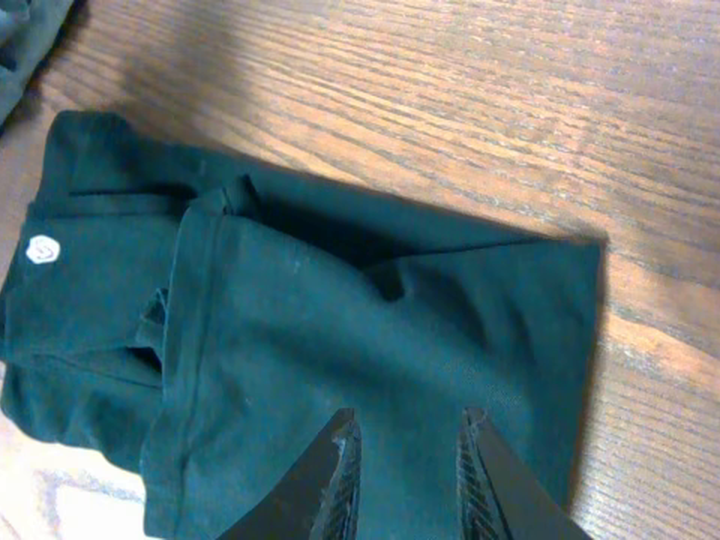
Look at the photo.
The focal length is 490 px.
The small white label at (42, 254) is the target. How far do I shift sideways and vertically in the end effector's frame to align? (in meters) 0.227 meters to the left, 0.044 meters down
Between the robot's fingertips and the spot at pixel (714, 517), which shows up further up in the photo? The robot's fingertips
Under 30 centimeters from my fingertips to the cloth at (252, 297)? Yep
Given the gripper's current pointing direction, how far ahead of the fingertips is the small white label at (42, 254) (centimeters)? 20.0 centimeters
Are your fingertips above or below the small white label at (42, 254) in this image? Below
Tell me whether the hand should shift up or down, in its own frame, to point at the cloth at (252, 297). Down
